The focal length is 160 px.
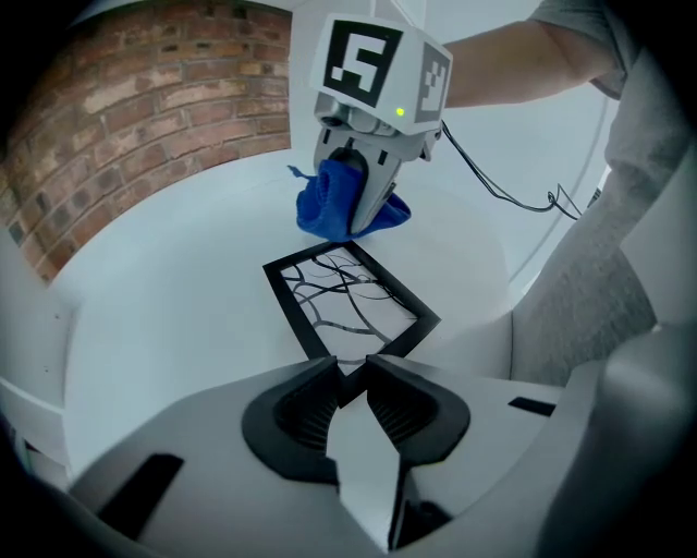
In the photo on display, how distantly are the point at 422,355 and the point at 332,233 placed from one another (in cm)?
13.9

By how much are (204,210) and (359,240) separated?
14.11 inches

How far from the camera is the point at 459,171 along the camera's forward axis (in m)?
0.420

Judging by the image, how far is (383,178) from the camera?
0.128 metres

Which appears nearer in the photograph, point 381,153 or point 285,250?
point 381,153

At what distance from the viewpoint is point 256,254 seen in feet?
0.634

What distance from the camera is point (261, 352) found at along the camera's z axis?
4.57 inches

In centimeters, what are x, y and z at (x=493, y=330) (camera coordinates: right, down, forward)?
(15.4, 5.7, 13.8)

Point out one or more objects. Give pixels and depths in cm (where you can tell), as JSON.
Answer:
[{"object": "cloth", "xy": [343, 207], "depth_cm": 15.2}, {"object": "black cable", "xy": [505, 196]}, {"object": "brick wall", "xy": [132, 120]}]

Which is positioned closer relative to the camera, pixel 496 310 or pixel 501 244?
pixel 496 310

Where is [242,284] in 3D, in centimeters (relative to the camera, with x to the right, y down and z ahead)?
(-11.6, 0.8, 15.9)

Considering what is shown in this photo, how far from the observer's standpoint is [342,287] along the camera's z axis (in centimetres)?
16.5

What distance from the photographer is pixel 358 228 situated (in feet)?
0.566

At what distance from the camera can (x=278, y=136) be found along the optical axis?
1.320 feet

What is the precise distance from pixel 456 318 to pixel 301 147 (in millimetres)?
513

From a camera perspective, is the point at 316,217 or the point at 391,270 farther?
the point at 391,270

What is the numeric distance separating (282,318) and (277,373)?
0.063 metres

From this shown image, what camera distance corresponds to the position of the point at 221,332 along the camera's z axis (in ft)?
0.400
